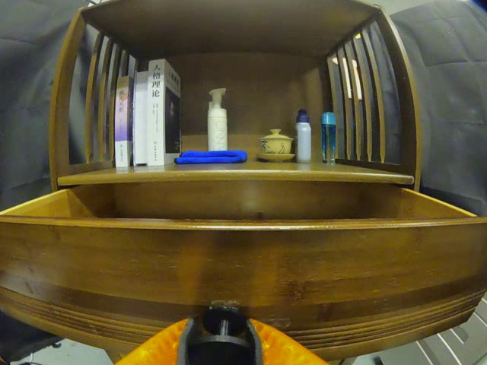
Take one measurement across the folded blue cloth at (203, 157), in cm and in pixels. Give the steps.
True span ~ 14.4 cm
Edges: (176, 158), (246, 156)
Span in the image = sqrt((246 - 176)**2 + (158 - 156)**2) = 70 px
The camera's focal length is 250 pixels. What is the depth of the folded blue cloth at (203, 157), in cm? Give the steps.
Depth = focal length * true span / span in the image = 250 * 14.4 / 70 = 51.4 cm
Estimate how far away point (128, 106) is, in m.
0.463
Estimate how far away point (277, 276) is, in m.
0.136
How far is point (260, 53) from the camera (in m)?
0.539
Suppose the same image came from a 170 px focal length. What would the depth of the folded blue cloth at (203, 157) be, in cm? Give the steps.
Depth = focal length * true span / span in the image = 170 * 14.4 / 70 = 35.0 cm
